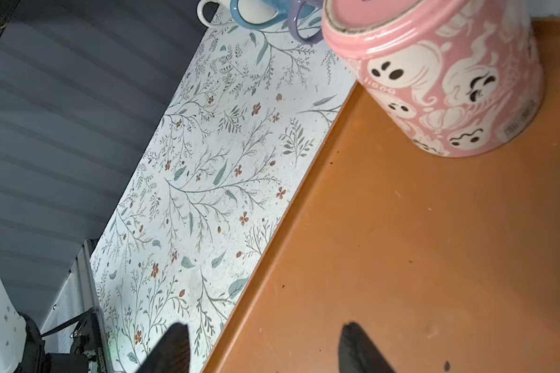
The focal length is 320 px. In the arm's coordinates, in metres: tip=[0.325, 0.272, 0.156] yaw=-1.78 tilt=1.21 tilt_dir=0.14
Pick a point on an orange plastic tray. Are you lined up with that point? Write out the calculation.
Orange plastic tray: pixel (536, 262)
Going straight down, the gripper lands at: (427, 363)
Gap right in the image ≈ 0.067 m
Gap up in the image ≈ 0.039 m
Image right, in the arm's axes = (cos(yaw), sin(yaw)) = (cos(-1.78), sin(-1.78)) = (-0.208, -0.978)
Image up, in the arm's axes = (-sin(yaw), cos(yaw)) = (0.978, -0.208)
Move = gap right · image right + gap up · image up = 0.067 · (-0.208, -0.978) + 0.039 · (0.978, -0.208) = (0.024, -0.074) m
Goal = tip + move = (0.325, 0.272) + (0.024, -0.074) = (0.349, 0.198) m
Distance to move = √(0.024² + (-0.074)²) = 0.078 m
Lined up (within 0.02 m)? 0.078 ≥ 0.02, so no
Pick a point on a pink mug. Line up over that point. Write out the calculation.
Pink mug: pixel (427, 23)
Going straight down, the gripper lands at: (427, 363)
Gap right in the image ≈ 0.071 m
Gap up in the image ≈ 0.103 m
Image right, in the arm's axes = (cos(yaw), sin(yaw)) = (cos(-1.78), sin(-1.78)) = (-0.208, -0.978)
Image up, in the arm's axes = (-sin(yaw), cos(yaw)) = (0.978, -0.208)
Move = gap right · image right + gap up · image up = 0.071 · (-0.208, -0.978) + 0.103 · (0.978, -0.208) = (0.086, -0.091) m
Goal = tip + move = (0.325, 0.272) + (0.086, -0.091) = (0.411, 0.181) m
Distance to move = √(0.086² + (-0.091)²) = 0.125 m
Lined up already (within 0.02 m)? 0.125 ≥ 0.02, so no
